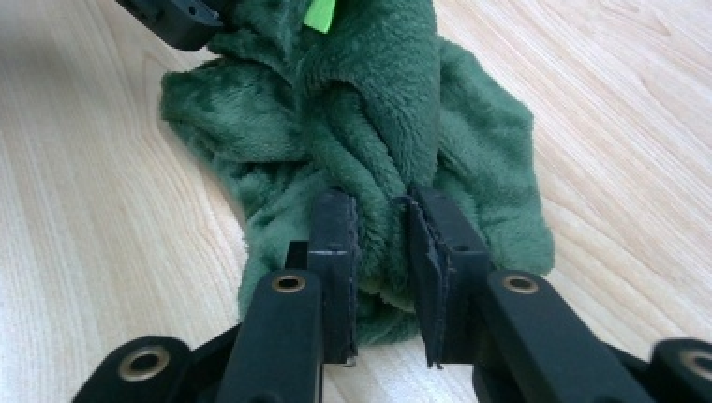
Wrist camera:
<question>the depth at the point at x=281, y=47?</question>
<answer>Maybe 0.150 meters.</answer>
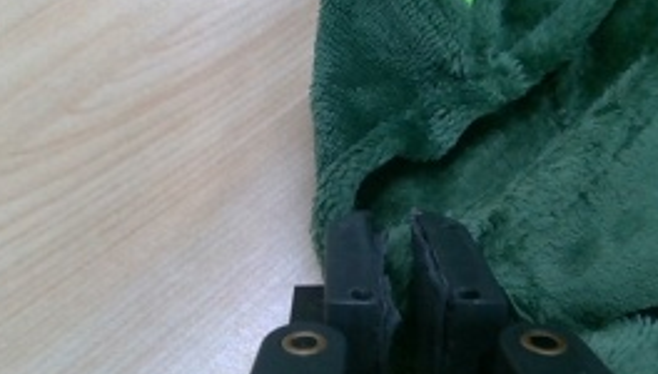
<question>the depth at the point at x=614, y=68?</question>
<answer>Maybe 0.125 meters.</answer>
